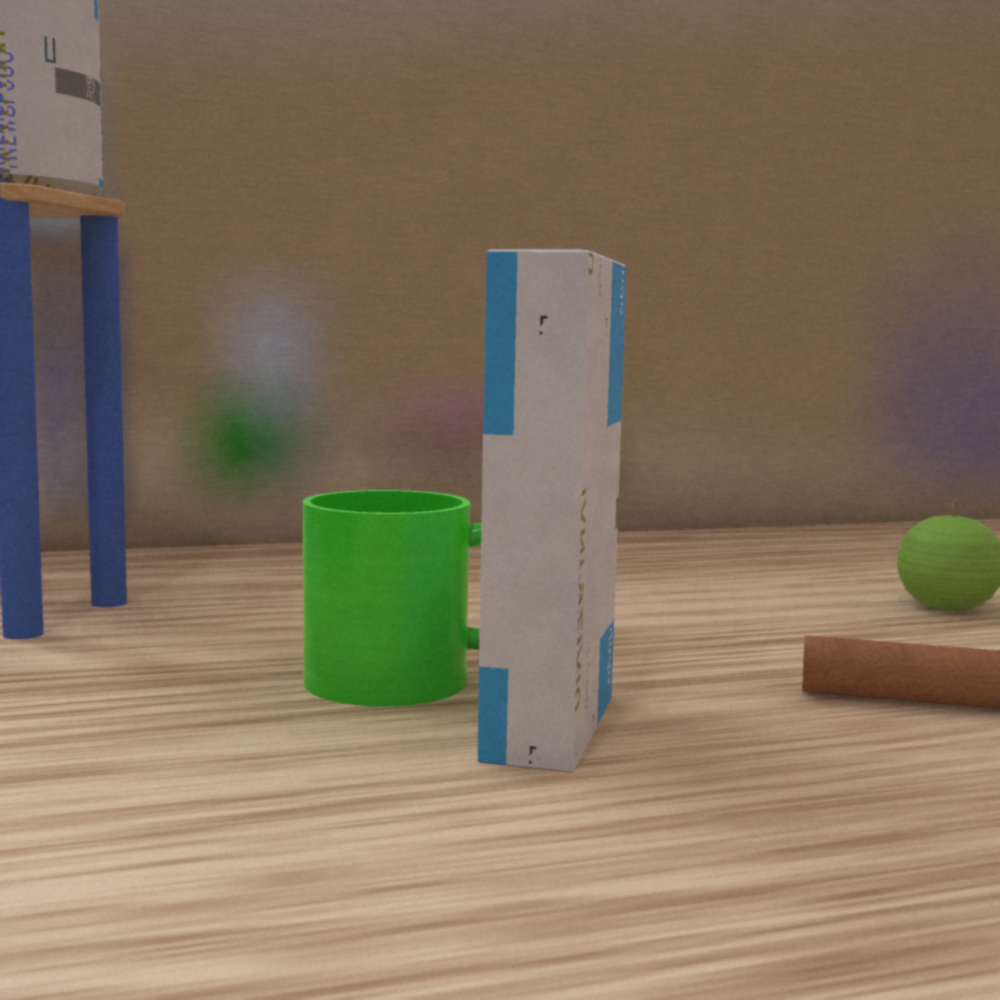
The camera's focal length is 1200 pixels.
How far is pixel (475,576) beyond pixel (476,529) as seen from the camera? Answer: 243 mm
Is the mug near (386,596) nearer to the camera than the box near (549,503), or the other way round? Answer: The box
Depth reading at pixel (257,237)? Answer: 837 mm
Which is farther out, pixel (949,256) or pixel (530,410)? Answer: Pixel (949,256)
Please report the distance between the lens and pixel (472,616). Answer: 663 mm
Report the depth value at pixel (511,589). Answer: 427 mm
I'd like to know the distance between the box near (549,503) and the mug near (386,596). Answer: 107 mm
